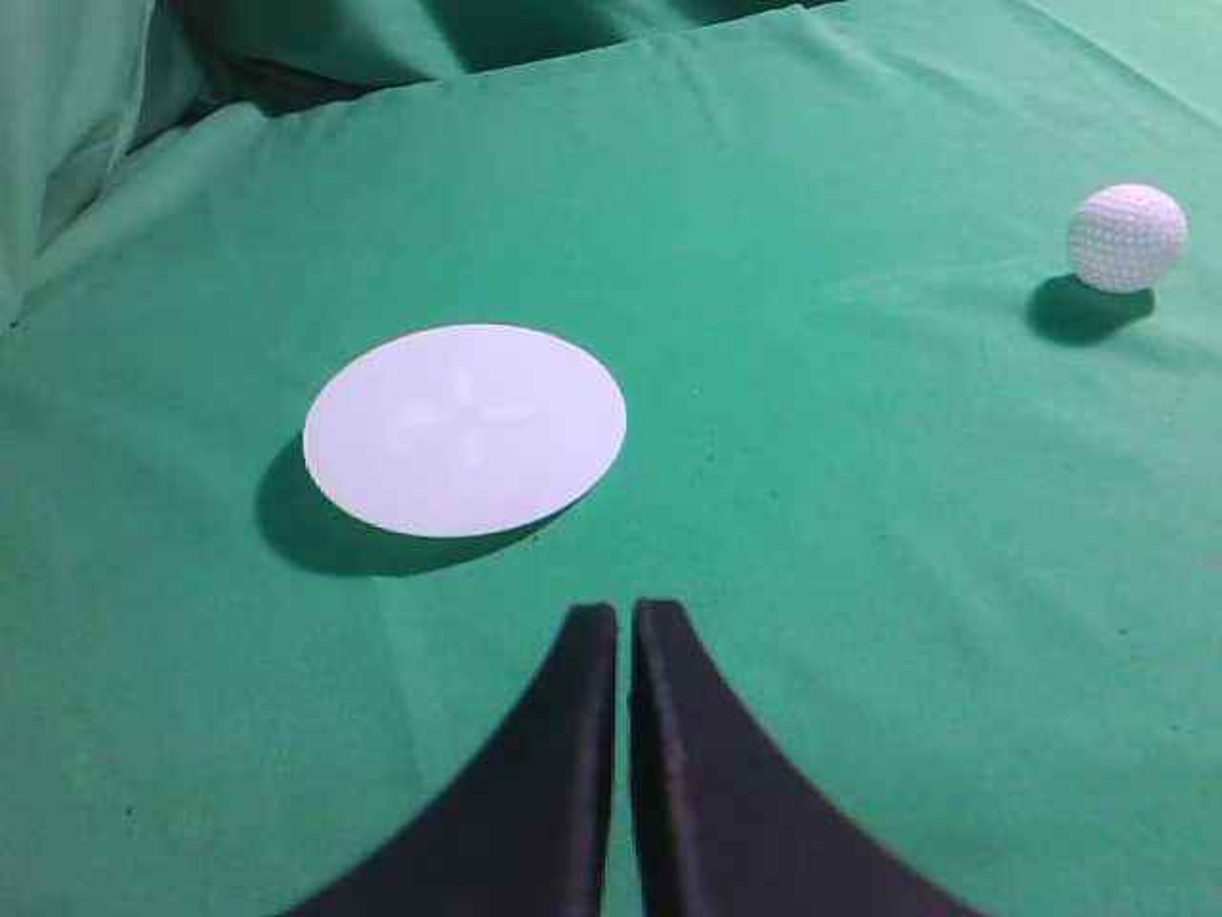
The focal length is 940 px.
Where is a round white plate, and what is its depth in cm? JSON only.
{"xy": [466, 430], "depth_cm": 35.0}
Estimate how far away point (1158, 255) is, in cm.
33.9
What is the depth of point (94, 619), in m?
0.31
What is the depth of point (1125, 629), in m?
0.25
